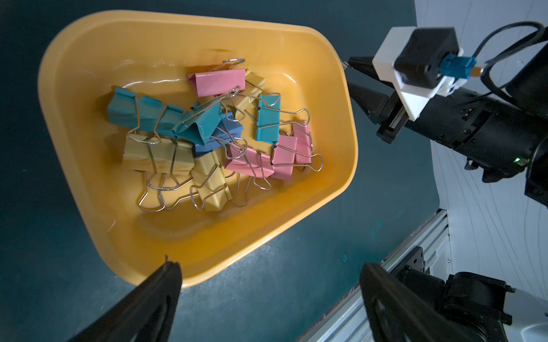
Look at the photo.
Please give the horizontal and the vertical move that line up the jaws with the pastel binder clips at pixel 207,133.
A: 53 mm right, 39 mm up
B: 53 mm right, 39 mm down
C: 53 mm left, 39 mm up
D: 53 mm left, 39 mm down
C
